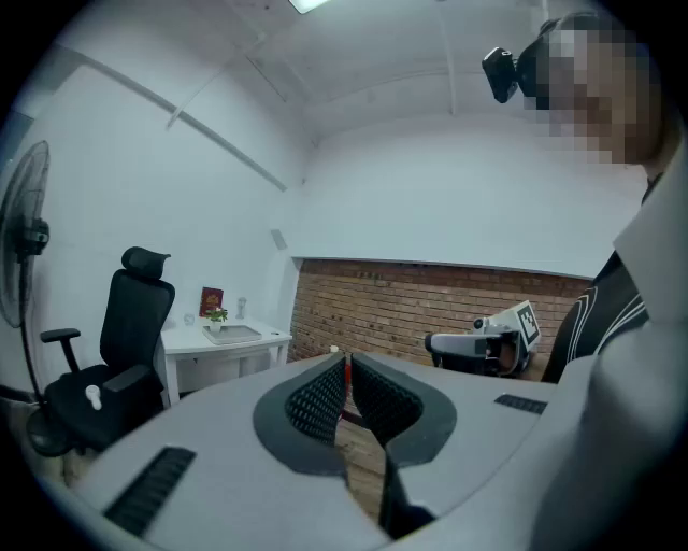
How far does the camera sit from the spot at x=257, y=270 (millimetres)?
1405 millimetres
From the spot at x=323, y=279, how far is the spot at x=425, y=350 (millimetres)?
1043 millimetres
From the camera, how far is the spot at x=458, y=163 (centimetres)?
100.8 centimetres
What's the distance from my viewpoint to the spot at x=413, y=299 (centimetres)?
112.4 centimetres
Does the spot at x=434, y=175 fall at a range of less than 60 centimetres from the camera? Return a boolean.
false
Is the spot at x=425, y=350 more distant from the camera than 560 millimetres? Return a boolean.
true
